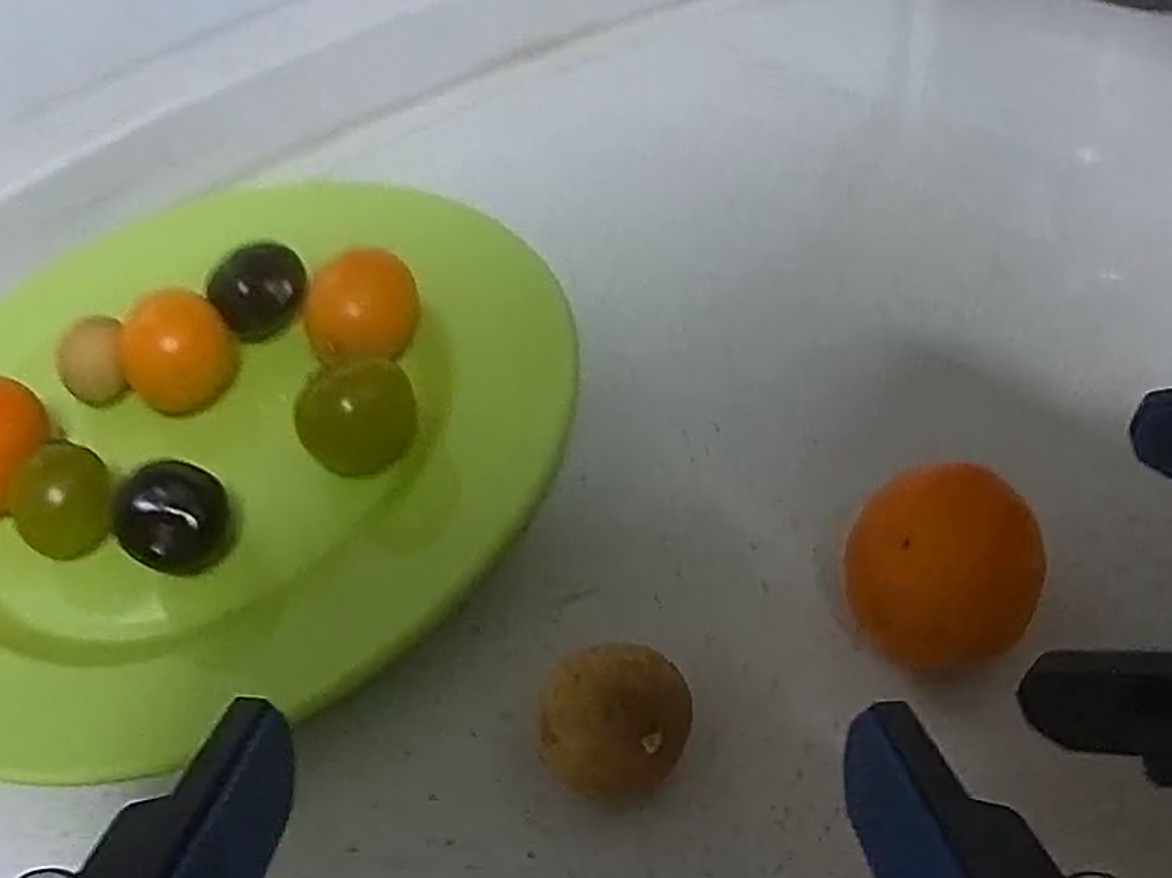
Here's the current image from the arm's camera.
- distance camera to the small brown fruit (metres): 0.15
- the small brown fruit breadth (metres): 0.03
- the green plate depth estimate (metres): 0.23
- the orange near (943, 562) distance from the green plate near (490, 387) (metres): 0.12
